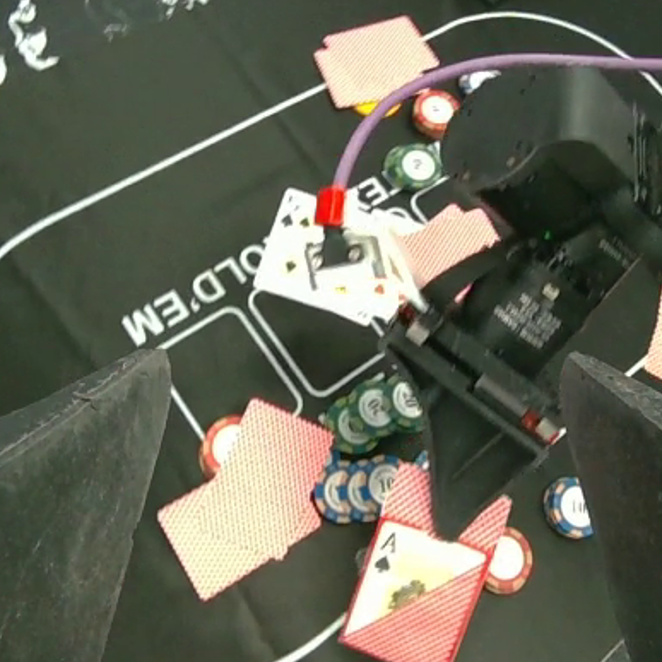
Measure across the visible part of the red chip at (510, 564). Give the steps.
True size ≈ 4.1 cm
Opposite edges: (501, 594), (521, 534)
Size in the image = √((521 - 501)² + (594 - 534)²) = 63 px
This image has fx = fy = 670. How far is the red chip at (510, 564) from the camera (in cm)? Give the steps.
Depth = focal length · true size / size in the image = 670 · 4.1 / 63 = 43.6 cm
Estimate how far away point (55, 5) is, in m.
0.552
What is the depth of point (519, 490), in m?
0.483
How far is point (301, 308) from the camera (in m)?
0.499
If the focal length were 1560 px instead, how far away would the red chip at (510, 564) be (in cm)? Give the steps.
Depth = focal length · true size / size in the image = 1560 · 4.1 / 63 = 101.5 cm
